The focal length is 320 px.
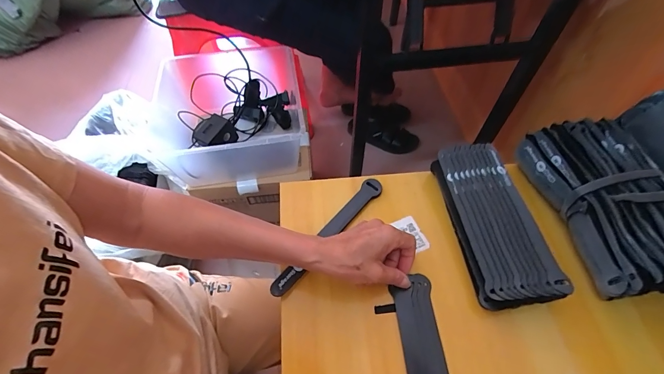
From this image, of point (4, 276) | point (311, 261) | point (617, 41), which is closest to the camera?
point (4, 276)

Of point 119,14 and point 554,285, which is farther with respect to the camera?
point 119,14

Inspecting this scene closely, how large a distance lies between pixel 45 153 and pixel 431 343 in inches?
15.62

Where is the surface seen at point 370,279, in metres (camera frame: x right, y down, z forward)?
(0.040, 0.096, 0.331)

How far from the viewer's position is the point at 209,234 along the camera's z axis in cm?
33.1

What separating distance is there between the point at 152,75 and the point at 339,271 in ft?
6.24

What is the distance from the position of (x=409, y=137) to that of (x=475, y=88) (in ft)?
0.91

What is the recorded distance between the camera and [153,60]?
1.75 meters

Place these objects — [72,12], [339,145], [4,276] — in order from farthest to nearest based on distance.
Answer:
1. [72,12]
2. [339,145]
3. [4,276]

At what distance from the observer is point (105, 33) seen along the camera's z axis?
1620mm

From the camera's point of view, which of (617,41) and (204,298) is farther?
(617,41)

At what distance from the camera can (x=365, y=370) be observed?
0.34 metres

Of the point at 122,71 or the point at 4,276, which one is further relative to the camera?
the point at 122,71

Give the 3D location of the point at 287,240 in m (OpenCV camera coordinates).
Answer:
(-0.046, 0.056, 0.331)

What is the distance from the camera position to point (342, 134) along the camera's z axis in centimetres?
119.5

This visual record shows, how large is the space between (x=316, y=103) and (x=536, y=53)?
74.9cm

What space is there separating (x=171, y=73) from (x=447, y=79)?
89.0 centimetres

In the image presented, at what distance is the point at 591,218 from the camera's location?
353 millimetres

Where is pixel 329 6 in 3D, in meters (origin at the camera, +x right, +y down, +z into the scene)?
(-0.005, -0.392, 0.693)

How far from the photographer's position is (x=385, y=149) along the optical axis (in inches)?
46.80

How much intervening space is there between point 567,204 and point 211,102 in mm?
805

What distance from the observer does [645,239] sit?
12.79 inches

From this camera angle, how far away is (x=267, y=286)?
477 millimetres
